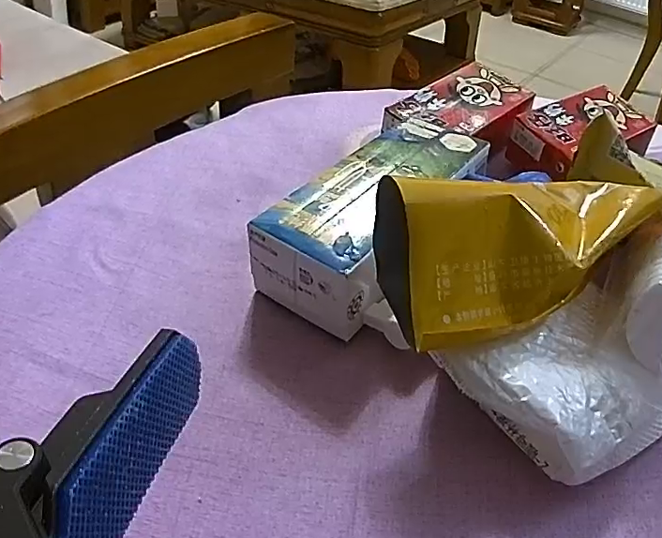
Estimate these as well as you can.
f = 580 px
Q: How much distance separates the camera from the surface at (x=647, y=434) in cm?
A: 16.6 cm.
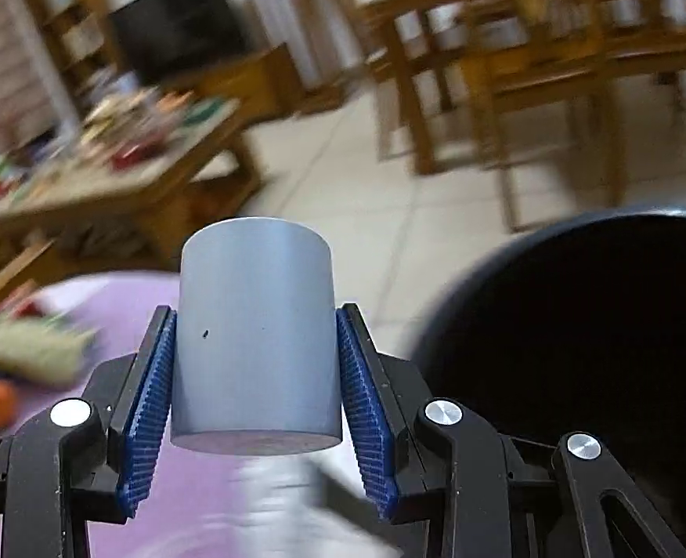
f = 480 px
Q: How much distance separates the camera from the surface at (x=147, y=122) in cm?
A: 196.7 cm.
